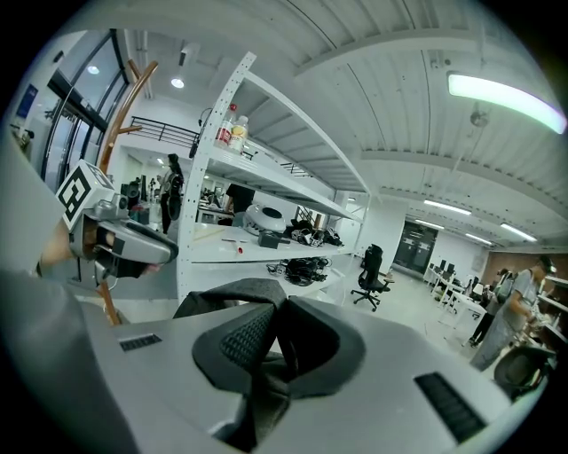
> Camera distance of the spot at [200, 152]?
0.4 m.
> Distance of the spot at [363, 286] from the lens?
2.3 m.
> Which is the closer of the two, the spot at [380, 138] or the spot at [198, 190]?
The spot at [198, 190].
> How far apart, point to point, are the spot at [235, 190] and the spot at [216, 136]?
1.9 m.
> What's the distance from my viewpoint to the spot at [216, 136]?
0.4 m.
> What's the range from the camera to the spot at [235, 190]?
2.2 m.
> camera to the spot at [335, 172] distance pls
1.5 m.
